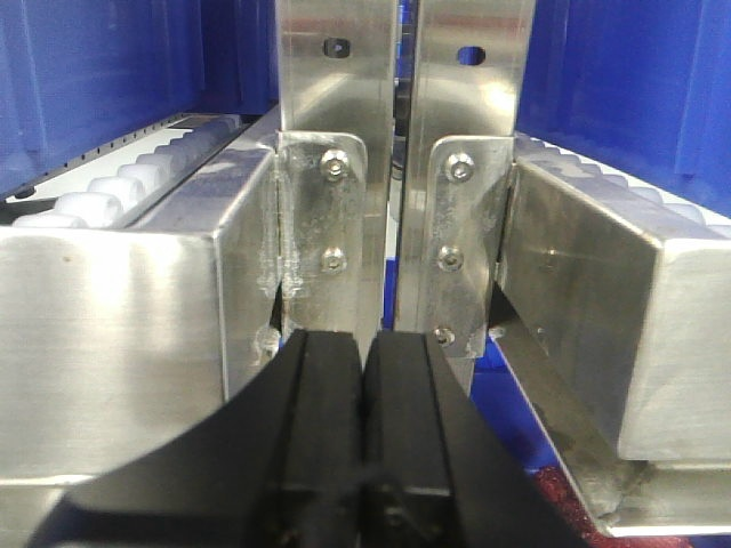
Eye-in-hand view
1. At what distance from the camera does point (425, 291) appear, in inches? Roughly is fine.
11
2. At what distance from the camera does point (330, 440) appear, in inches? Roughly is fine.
3
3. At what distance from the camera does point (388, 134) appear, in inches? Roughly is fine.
10
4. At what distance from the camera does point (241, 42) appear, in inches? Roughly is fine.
21
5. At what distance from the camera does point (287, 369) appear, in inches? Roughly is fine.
4
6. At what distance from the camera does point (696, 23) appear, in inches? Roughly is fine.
11
